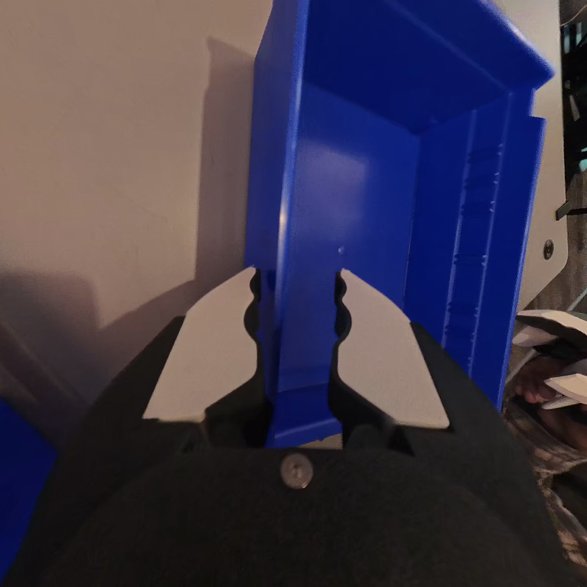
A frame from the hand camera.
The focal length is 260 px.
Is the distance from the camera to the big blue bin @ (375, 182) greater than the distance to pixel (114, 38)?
yes

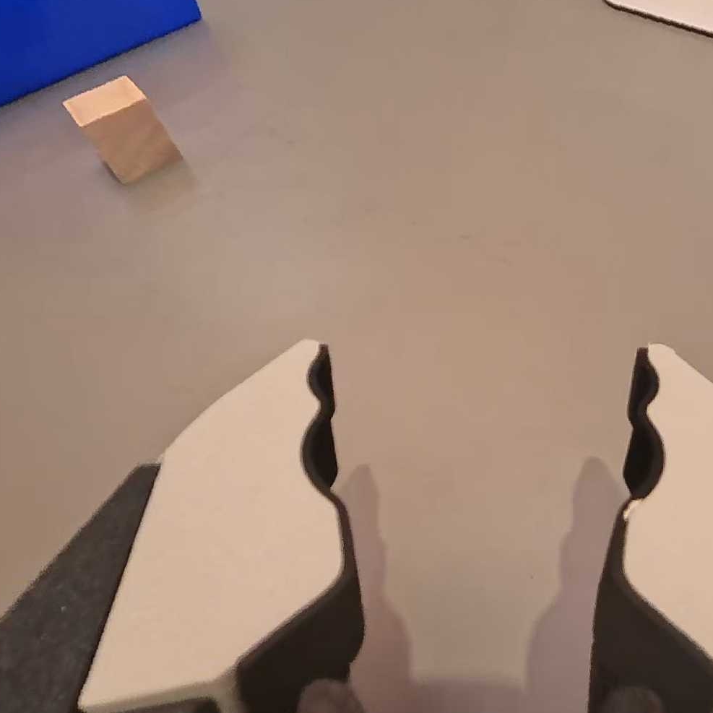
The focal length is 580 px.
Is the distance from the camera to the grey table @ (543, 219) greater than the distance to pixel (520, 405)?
yes

